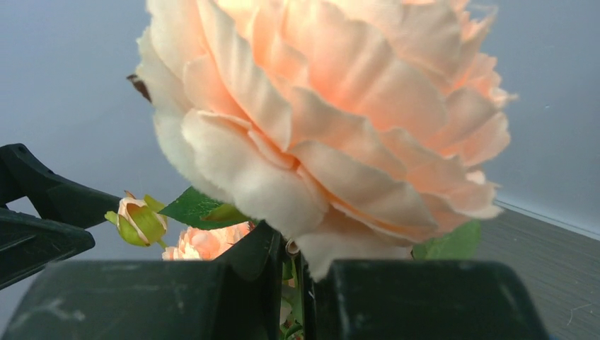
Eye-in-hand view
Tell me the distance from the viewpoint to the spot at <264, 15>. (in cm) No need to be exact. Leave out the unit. 7
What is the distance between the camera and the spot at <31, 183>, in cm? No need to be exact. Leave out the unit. 29
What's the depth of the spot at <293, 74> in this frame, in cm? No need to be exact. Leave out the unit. 7
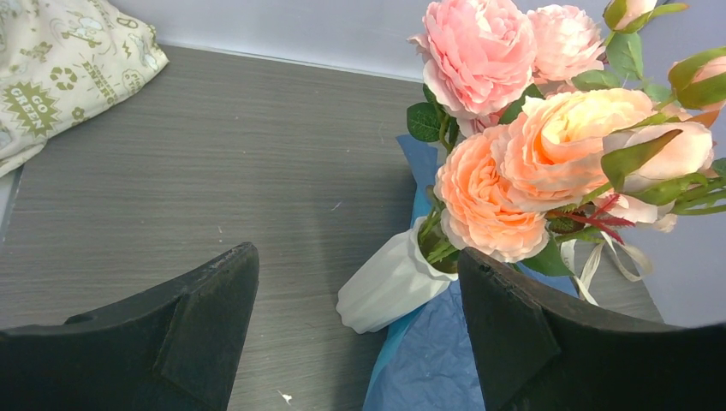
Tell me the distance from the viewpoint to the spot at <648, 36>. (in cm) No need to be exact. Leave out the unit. 81
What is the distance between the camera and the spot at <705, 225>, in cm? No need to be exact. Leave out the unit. 71
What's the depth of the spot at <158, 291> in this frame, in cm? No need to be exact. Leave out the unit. 9
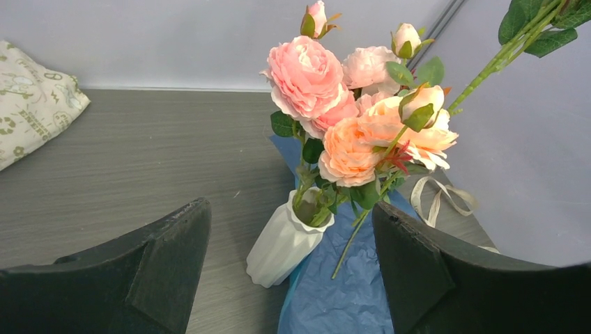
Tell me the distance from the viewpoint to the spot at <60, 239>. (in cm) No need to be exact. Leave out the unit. 49
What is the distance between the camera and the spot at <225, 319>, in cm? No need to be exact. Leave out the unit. 50
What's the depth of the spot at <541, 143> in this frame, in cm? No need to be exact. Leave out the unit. 74
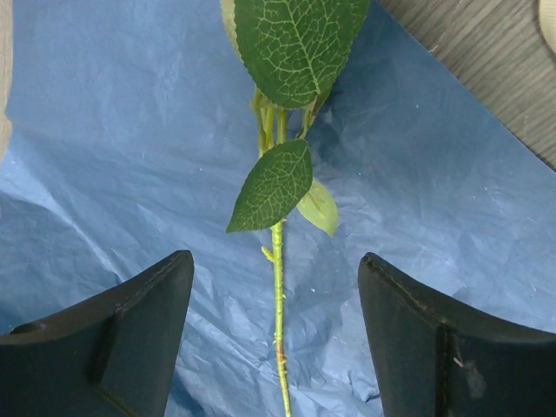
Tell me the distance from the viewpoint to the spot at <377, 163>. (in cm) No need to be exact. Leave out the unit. 16
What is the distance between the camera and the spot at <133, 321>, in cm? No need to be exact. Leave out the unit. 9
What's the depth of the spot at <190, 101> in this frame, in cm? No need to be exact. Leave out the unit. 19
